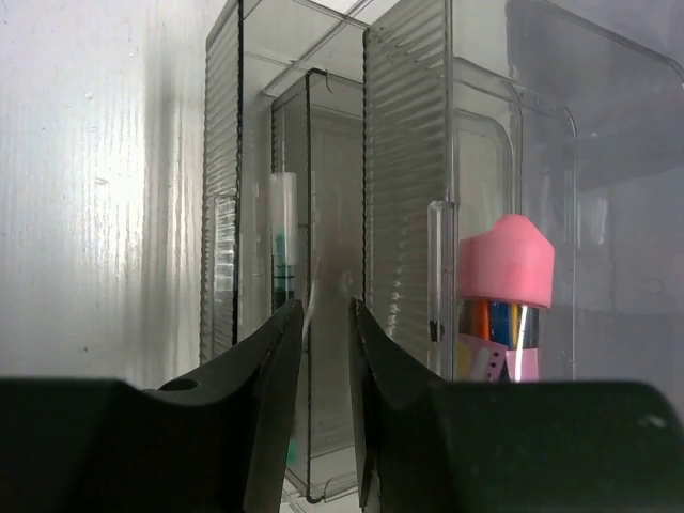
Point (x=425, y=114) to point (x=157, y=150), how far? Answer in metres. 0.161
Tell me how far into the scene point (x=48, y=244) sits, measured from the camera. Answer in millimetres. 211
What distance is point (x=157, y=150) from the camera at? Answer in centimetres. 23.8
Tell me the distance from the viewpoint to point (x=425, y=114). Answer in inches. 6.0
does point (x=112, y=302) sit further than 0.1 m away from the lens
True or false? True.
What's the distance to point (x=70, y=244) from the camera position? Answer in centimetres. 21.6
